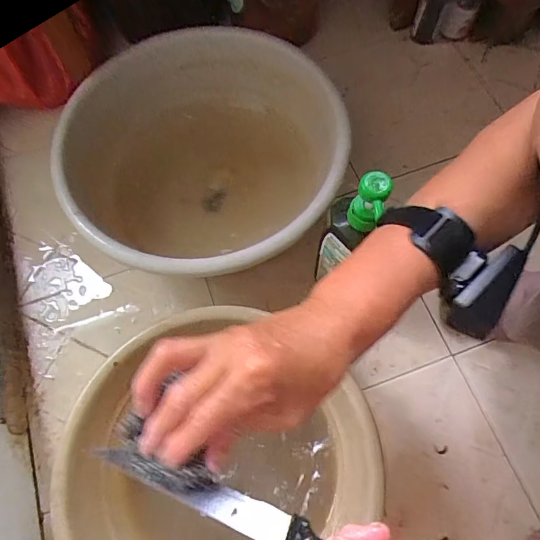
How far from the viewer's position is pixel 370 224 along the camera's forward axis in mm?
402

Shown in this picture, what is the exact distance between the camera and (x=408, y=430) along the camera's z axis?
54.3cm

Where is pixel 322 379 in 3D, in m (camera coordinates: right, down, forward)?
(0.031, 0.066, 0.246)

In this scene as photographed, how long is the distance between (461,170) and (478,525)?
17.88 inches

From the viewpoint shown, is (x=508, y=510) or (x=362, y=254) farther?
(x=508, y=510)

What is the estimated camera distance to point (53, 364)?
0.598 meters

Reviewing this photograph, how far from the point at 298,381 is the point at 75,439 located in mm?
337

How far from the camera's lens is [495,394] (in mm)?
562

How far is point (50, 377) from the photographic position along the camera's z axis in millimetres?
591

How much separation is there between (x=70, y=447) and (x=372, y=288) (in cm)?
38.0

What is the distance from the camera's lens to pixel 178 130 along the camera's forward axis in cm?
76.2

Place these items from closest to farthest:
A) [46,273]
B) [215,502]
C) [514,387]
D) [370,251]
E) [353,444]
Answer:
1. [215,502]
2. [370,251]
3. [353,444]
4. [514,387]
5. [46,273]

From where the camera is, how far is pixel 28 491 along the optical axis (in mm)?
516

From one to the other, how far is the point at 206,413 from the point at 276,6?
2.298 ft

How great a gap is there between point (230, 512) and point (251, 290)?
40.1 cm

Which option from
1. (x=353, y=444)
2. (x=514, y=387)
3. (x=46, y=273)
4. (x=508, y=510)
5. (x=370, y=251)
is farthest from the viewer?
(x=46, y=273)

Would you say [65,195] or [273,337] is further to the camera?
[65,195]

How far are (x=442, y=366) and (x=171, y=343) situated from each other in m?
0.465

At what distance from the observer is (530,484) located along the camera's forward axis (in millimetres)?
516

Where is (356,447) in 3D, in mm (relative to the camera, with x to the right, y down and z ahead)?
(94, 193, 442)

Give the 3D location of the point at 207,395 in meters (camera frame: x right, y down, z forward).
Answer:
(-0.035, 0.071, 0.230)

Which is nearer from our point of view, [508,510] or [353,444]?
[353,444]

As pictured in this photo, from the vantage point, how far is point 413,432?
0.542 m
